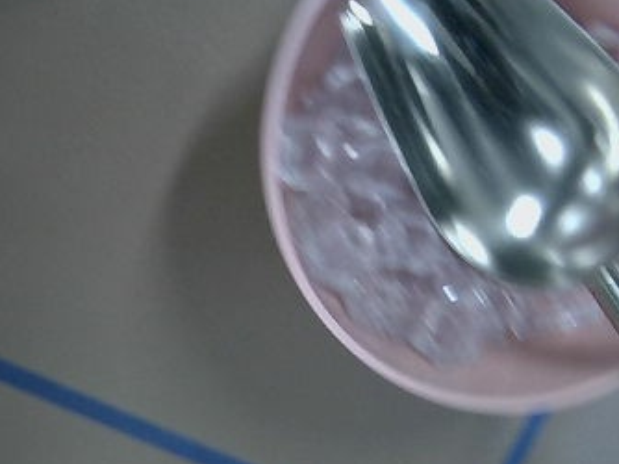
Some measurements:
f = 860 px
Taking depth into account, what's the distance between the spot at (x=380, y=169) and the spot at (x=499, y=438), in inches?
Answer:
6.4 in
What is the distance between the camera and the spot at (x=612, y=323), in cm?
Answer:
32.0 cm
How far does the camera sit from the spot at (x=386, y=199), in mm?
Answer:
351 mm
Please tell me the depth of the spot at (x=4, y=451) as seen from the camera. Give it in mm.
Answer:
369 mm
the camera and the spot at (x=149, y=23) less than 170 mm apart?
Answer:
nope
